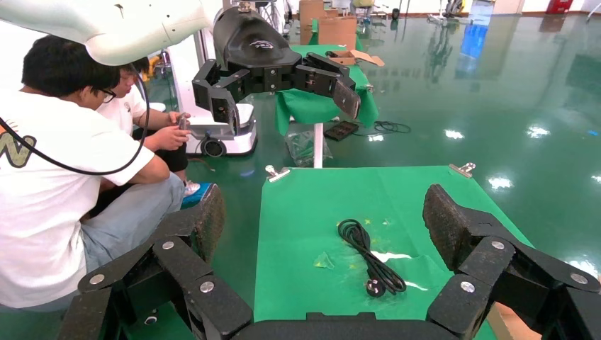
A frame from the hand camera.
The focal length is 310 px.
The camera's distance to the surface at (281, 228) comes out to 73 centimetres.
Of the pair the surface at (580, 112) and the surface at (453, 261), the one farther out is the surface at (580, 112).
The camera depth at the surface at (545, 21) is 497 centimetres.
